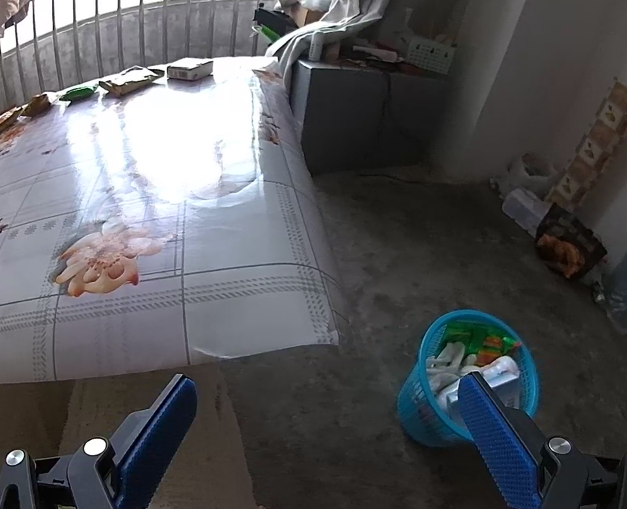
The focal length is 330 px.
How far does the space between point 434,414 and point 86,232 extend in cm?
51.4

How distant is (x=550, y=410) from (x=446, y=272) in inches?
20.41

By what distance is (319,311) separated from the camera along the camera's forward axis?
0.684 ft

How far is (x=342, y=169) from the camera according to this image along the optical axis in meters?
1.177

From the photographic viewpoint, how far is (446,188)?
1.243 m

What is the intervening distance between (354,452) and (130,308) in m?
0.543

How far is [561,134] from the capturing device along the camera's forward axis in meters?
1.163

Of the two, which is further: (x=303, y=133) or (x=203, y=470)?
(x=303, y=133)

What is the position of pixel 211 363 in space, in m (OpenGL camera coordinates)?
(-0.060, -0.062, -0.175)

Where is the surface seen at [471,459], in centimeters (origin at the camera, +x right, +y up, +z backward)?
(34.3, -43.9, -54.4)

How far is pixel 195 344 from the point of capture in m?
0.179

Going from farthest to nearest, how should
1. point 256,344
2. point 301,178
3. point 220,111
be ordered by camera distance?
point 220,111, point 301,178, point 256,344

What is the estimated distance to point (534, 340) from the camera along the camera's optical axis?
77.8 centimetres

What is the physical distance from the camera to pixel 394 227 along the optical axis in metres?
1.014

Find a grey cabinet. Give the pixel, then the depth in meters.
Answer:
(363, 116), 1.036 meters

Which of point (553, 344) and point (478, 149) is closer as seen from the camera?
point (553, 344)

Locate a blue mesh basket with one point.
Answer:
(526, 404)

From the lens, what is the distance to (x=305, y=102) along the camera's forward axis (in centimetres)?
92.4

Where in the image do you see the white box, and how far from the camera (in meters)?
[189,69], 0.462 meters

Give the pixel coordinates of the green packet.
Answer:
(77, 93)

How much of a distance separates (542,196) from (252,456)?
150.8 cm
